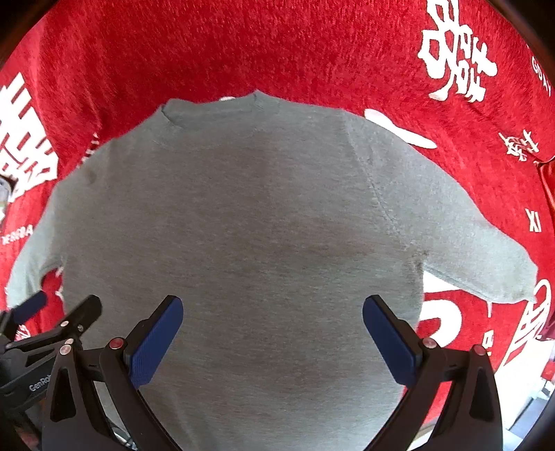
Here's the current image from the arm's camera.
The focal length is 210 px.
Input: Give the depth of the point at (210, 225) relative to the camera.
Output: I'd say 19.2 cm.
Input: What is the distance between the camera and the point at (238, 329)?
Output: Approximately 16.7 cm.
Input: Relative to the camera, is the point at (338, 404) nearer than the point at (412, 144)? Reply YES or NO.
Output: YES
Input: From the point at (338, 404), how far is the point at (368, 290)?
Output: The distance is about 11.5 cm.
Input: Find the distance between the point at (198, 232) and the camera.
Output: Roughly 19.1 cm.
Input: Please compute the straight-line distance between the point at (412, 144) and the point at (210, 225).
Output: It's about 27.2 cm.
Input: How far does the camera sit from the point at (368, 290)?
Output: It's roughly 17.0 cm from the lens.
